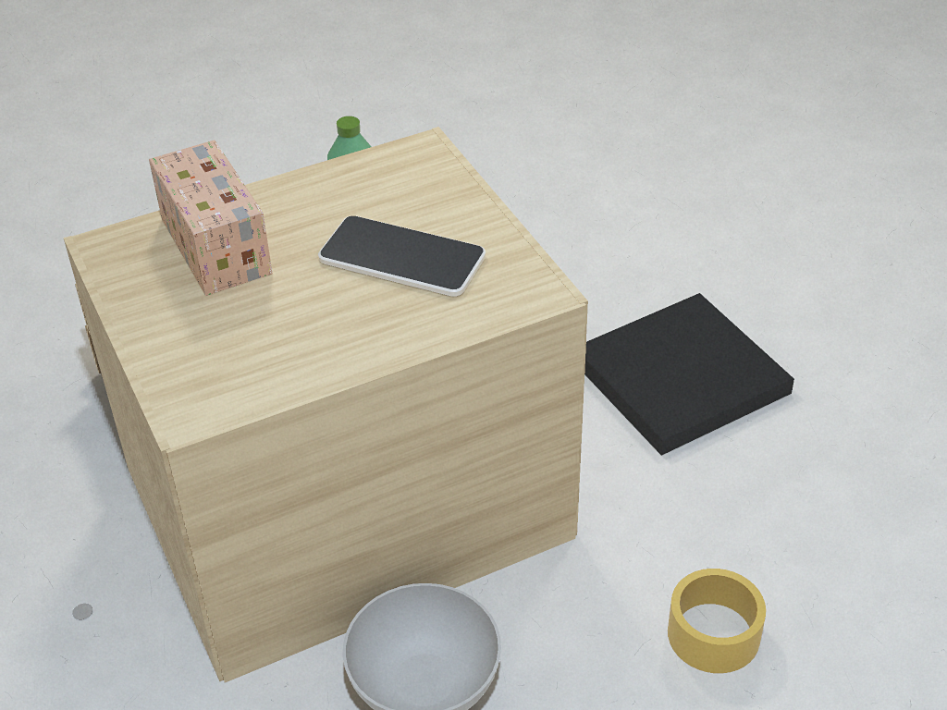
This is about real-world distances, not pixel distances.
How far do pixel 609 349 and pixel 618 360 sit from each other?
2.0cm

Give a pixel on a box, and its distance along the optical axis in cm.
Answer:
[211, 216], 127.6 cm

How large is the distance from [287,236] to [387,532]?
30.5 cm

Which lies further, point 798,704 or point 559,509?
point 559,509

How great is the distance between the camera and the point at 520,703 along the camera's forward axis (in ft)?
4.496

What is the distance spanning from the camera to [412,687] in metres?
1.382

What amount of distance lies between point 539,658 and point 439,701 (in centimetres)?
11.1

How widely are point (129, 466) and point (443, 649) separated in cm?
42.9

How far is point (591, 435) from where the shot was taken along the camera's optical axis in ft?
5.344

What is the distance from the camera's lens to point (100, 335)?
134.9 centimetres

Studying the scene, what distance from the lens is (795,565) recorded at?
1486 mm

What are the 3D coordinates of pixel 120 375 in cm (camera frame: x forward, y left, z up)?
(128.8, 32.3, -1.9)

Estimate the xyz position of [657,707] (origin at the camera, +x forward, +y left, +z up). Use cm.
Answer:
(136.4, -17.8, -34.2)

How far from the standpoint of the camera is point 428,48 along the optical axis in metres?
2.255

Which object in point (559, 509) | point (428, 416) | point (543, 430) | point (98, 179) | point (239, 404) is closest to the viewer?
point (239, 404)

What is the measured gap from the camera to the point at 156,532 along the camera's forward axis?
1.522 m

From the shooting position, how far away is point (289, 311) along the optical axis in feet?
4.237

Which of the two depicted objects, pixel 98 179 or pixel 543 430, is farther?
pixel 98 179
